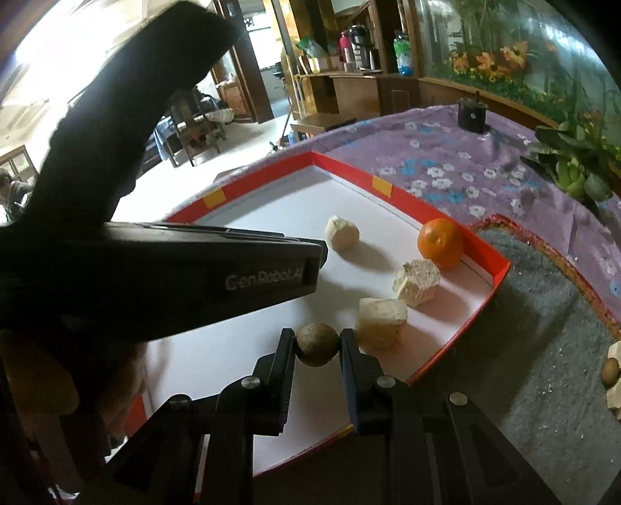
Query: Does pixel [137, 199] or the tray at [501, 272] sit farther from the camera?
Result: pixel [137, 199]
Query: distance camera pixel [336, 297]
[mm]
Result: 160 millimetres
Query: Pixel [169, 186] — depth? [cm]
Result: 236.0 centimetres
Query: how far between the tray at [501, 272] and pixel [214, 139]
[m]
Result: 3.527 metres
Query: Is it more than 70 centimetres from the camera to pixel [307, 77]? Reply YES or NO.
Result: YES
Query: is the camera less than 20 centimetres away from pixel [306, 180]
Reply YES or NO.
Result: NO
